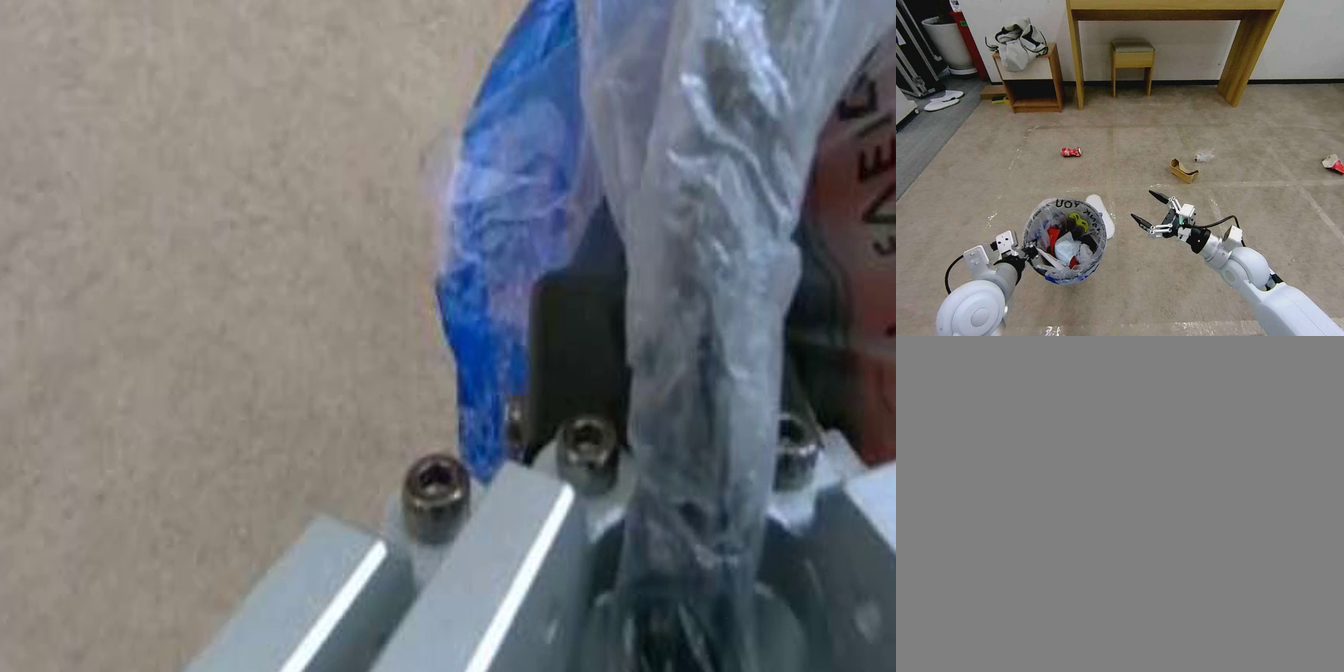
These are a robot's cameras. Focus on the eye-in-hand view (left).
sensor-to-point at x=358, y=105 distance: 46.0 centimeters
depth at the point at x=343, y=21: 46.8 centimeters
estimated depth of the point at x=121, y=646: 38.6 centimeters
